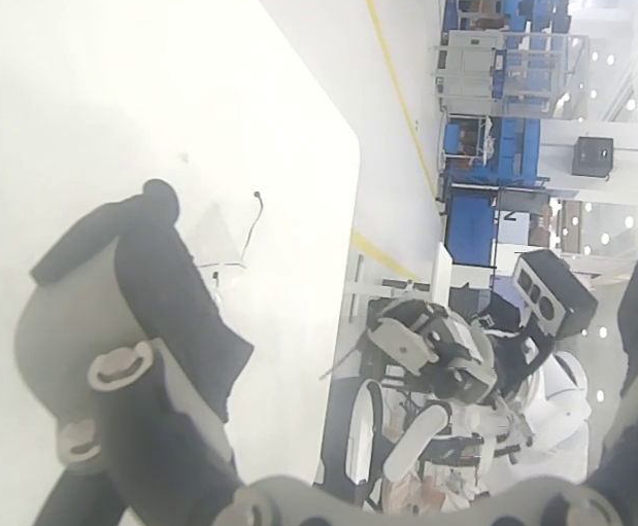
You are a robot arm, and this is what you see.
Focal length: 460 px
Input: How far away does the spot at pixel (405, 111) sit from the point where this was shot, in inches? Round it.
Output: 161
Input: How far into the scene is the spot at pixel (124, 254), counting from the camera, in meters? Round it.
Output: 0.09
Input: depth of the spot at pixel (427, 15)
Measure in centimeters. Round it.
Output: 450
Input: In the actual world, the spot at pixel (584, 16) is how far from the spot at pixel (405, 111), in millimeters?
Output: 3509
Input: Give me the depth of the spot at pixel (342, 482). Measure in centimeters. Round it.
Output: 264
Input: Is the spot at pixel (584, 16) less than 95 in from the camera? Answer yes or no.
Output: no
